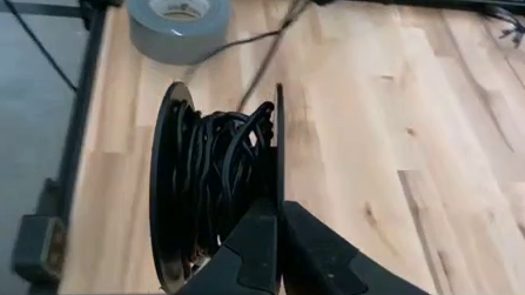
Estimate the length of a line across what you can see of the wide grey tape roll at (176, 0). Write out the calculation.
Real span ≈ 12.5 cm
Edges: (129, 17), (229, 17)
Apparent span = 229 − 129 = 100 px
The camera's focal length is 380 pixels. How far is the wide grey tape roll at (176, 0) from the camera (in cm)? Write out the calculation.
Distance = focal length × real span ÷ apparent span = 380 × 12.5 ÷ 100 = 47.5 cm
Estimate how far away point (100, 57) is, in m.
0.491
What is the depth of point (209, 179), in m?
0.121
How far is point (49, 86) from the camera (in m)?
1.401
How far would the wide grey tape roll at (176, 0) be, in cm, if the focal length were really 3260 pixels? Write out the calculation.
Distance = focal length × real span ÷ apparent span = 3260 × 12.5 ÷ 100 = 407.5 cm
